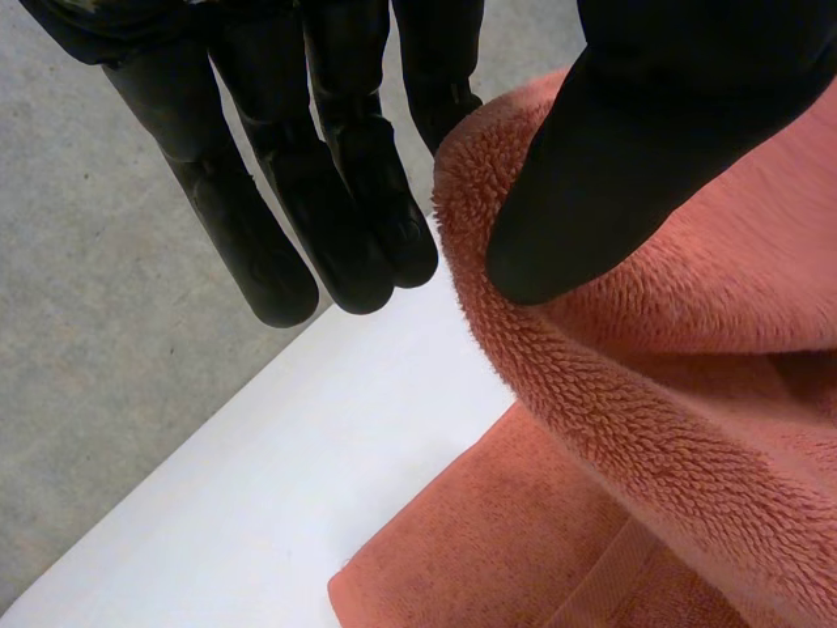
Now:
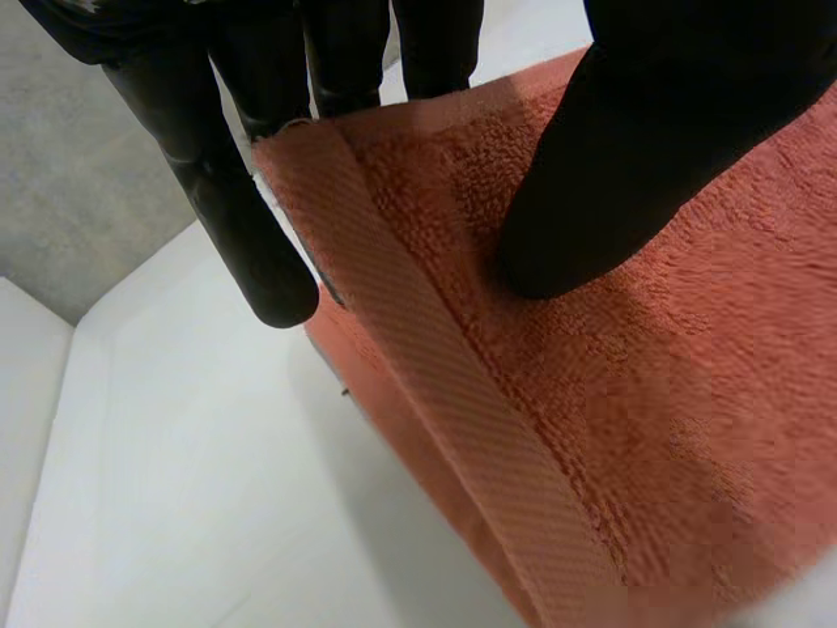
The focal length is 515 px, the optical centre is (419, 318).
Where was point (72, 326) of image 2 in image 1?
out of view
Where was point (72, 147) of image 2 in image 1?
[1, 448]
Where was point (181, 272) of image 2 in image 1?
[102, 571]
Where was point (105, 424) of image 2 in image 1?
out of view
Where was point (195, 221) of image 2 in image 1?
[128, 495]
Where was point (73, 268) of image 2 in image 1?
out of view
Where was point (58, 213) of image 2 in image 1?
out of view
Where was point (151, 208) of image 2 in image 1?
[81, 491]
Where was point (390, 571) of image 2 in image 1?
out of view
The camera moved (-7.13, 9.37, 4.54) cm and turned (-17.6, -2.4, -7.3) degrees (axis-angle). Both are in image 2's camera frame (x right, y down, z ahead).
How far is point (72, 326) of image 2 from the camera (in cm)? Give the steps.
In image 1: out of view, so can't triangulate
Depth by eye ≈ 61.4 cm
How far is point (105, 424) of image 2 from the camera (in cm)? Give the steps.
In image 1: out of view, so can't triangulate
Depth by eye ≈ 38.8 cm
